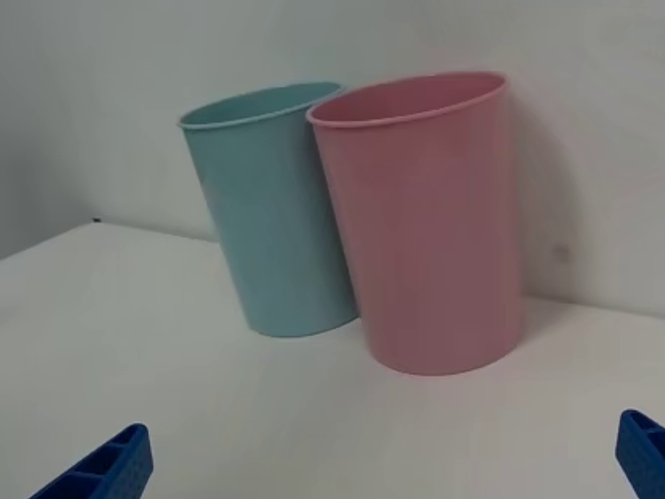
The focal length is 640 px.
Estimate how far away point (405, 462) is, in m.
0.45
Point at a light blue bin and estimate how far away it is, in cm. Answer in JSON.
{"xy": [262, 178], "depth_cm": 55.8}
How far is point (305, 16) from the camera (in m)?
0.65
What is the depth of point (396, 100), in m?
0.59
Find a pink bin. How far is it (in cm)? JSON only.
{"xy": [423, 199], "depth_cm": 46.2}
